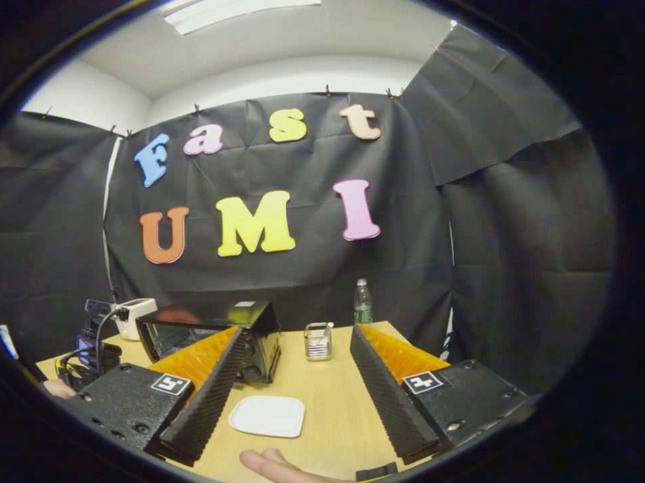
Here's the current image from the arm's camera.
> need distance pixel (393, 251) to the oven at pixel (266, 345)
Around 669 mm.
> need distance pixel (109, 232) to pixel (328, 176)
Around 1306 mm.
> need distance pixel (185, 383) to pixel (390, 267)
Around 901 mm.
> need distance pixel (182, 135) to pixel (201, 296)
Around 1055 mm.
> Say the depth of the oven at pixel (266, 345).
Around 428 mm.
